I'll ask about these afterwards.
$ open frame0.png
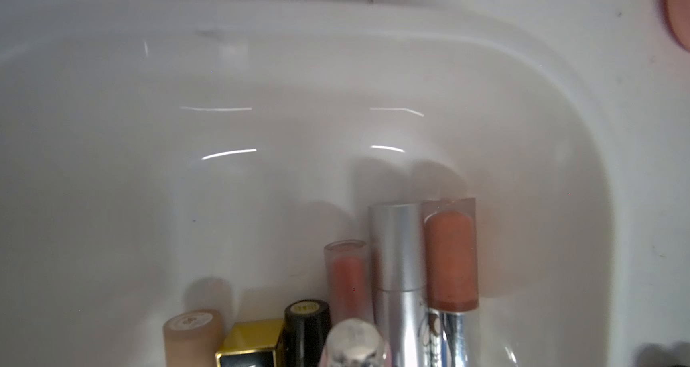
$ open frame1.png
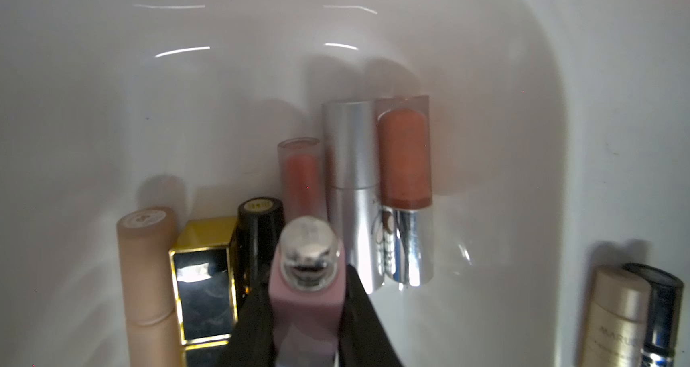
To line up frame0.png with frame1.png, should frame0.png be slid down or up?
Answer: up
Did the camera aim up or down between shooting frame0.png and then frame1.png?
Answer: down
